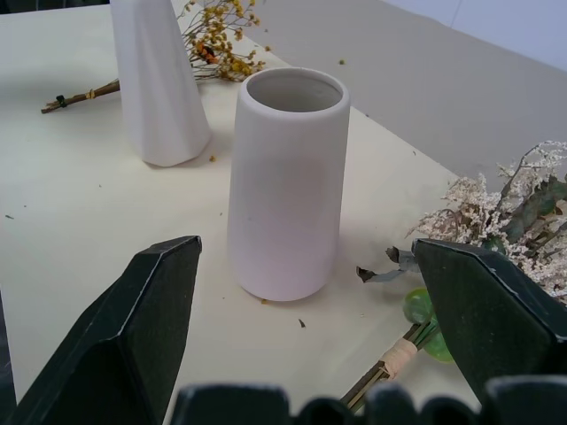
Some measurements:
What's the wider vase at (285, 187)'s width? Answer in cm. 6.6 cm
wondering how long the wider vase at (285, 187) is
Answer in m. 0.146 m
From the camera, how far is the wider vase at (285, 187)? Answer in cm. 18.3 cm
